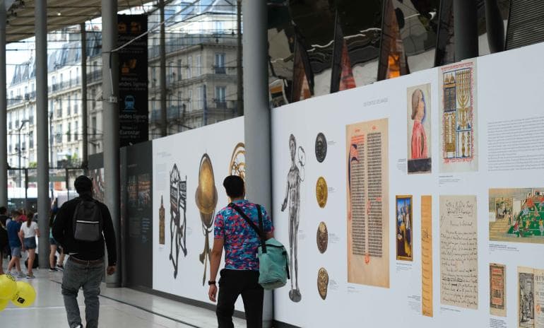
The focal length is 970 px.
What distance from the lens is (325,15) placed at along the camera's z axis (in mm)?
15992

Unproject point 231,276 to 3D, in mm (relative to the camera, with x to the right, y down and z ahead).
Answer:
(-317, 879, 7535)

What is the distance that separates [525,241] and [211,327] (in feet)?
19.2

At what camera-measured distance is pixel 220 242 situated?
297 inches

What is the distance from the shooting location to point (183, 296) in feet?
49.2

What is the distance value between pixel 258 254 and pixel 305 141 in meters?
3.25

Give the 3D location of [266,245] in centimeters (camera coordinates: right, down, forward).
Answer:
(-4, 63, 748)

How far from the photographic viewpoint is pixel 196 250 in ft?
46.8

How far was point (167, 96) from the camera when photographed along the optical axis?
37500mm

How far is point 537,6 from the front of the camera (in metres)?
9.52

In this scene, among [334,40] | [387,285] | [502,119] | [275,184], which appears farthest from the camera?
[334,40]

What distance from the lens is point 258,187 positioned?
11.3 m

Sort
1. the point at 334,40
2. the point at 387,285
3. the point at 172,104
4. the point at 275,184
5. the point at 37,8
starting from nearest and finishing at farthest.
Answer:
the point at 387,285
the point at 275,184
the point at 334,40
the point at 37,8
the point at 172,104

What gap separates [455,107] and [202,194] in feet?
22.1

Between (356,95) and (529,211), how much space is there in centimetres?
291

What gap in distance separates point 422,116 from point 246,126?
12.3 feet

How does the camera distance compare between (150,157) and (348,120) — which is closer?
(348,120)

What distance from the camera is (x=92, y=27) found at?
138 ft

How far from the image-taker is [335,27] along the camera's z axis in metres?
15.6

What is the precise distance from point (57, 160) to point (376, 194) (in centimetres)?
3995

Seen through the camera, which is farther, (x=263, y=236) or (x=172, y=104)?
(x=172, y=104)

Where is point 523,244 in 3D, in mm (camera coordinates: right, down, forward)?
(1783, 568, 6844)

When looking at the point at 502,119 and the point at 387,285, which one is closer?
the point at 502,119
